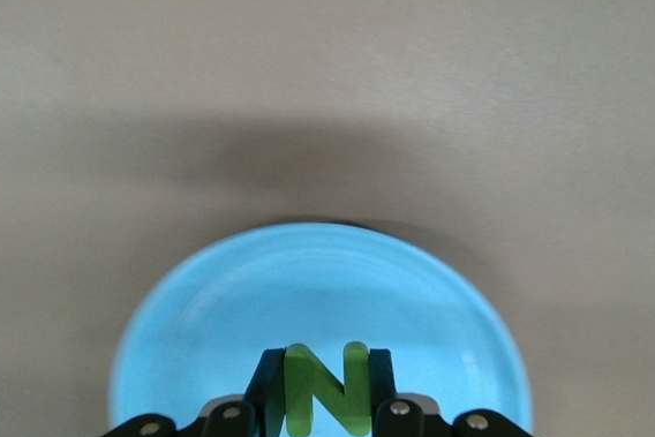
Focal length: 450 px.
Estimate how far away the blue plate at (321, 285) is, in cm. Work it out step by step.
Physical span ≈ 17.3 cm
Edges: (130, 323), (503, 327)
Span in pixels = √((503 - 130)² + (327 - 323)²) = 373 px
Distance = focal length · physical span / span in pixels = 450 · 17.3 / 373 = 20.9 cm
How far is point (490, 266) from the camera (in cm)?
21.7
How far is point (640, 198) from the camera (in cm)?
20.8
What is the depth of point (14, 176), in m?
0.219
